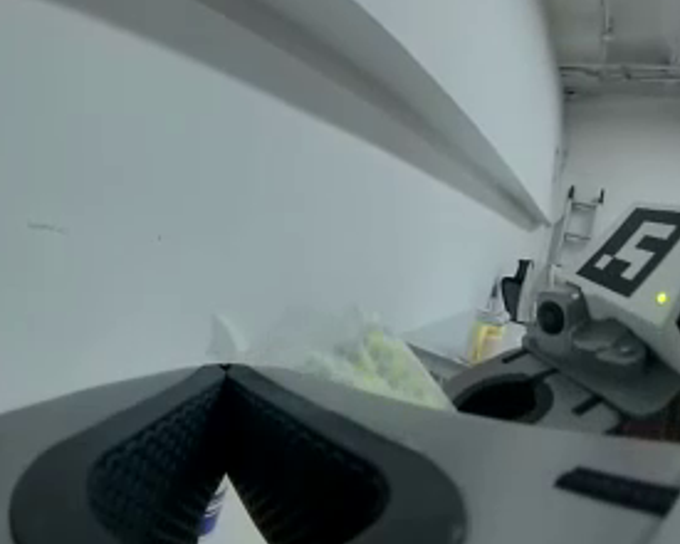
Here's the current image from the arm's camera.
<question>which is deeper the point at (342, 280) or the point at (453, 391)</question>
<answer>point at (342, 280)</answer>
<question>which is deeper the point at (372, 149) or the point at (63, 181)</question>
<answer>point at (372, 149)</answer>
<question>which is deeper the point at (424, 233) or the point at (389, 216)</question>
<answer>point at (424, 233)</answer>
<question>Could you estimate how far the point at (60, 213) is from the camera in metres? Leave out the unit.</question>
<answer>0.38</answer>
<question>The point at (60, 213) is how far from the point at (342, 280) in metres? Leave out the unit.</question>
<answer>0.70</answer>
